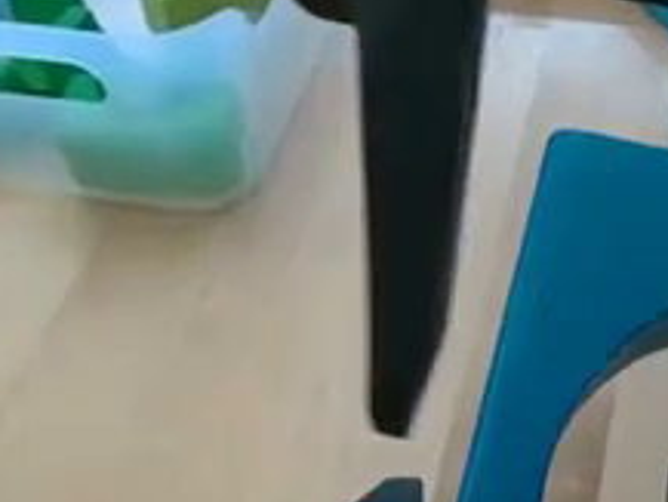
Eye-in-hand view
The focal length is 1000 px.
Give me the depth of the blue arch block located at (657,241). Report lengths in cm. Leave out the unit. 8.7
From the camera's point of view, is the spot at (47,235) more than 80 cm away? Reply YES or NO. NO
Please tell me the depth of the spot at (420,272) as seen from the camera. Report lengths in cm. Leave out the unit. 10.0
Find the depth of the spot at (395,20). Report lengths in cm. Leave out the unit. 10.7
